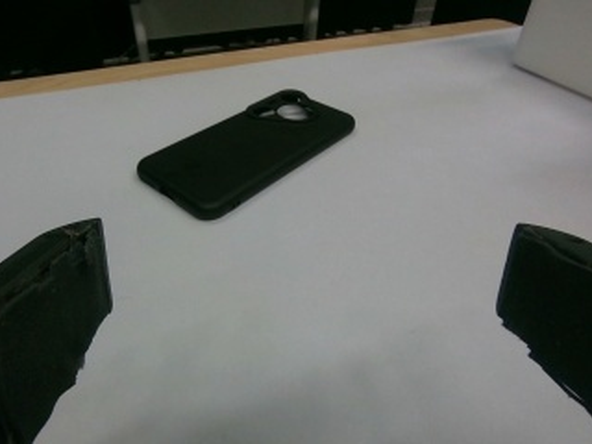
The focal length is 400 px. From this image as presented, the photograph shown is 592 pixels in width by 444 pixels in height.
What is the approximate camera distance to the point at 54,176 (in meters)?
0.258

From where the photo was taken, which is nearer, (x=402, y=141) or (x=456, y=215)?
(x=456, y=215)

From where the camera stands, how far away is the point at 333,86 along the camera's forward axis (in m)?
0.396

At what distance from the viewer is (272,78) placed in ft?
1.318

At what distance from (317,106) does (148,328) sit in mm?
230

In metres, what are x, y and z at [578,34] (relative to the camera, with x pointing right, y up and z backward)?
(0.261, 0.175, -0.392)

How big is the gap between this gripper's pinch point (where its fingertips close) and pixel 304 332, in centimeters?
8.3

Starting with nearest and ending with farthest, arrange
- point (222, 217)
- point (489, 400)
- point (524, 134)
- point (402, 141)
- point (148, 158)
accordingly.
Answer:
point (489, 400), point (222, 217), point (148, 158), point (402, 141), point (524, 134)

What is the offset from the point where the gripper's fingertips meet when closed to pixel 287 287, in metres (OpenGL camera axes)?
(-0.006, -0.026, -0.090)

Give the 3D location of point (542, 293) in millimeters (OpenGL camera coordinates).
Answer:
(49, -14, -83)

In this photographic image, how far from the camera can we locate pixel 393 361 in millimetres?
178

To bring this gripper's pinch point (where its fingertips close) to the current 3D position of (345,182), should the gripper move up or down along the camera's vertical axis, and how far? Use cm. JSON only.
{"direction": "up", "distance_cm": 3.5}

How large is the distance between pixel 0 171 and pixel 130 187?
9.4 cm

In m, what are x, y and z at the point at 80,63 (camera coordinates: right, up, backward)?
(-0.866, 0.636, -1.547)

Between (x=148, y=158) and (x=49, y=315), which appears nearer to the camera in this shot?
(x=49, y=315)

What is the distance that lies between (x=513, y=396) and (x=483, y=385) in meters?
0.011

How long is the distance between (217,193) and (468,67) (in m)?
0.353

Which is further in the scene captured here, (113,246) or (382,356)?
(113,246)

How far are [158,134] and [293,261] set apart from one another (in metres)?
0.165

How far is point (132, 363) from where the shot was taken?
166mm

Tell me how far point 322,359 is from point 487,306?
0.090 meters

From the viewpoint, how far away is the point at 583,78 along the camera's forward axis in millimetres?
400

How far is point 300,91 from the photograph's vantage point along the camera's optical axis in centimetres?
34.9

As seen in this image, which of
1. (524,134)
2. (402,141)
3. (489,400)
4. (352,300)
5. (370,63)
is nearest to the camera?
(489,400)

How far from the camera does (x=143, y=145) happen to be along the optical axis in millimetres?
295

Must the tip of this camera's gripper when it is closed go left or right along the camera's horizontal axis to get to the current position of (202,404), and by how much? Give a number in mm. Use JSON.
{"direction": "left", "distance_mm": 38}

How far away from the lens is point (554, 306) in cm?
8.0
